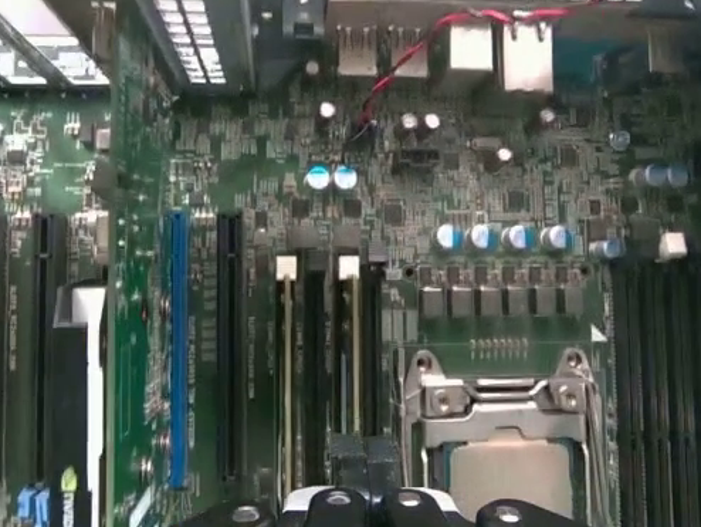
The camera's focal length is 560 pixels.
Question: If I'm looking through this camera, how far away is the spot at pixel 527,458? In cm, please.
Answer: roughly 20.0 centimetres

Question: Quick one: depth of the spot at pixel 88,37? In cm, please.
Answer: roughly 14.2 centimetres

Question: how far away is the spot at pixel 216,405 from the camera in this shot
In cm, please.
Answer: roughly 19.4 centimetres

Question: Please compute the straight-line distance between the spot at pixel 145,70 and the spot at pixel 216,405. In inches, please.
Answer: roughly 4.4 inches

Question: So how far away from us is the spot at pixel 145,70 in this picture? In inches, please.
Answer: roughly 5.7 inches

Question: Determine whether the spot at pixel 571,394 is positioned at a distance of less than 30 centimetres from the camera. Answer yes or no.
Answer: yes

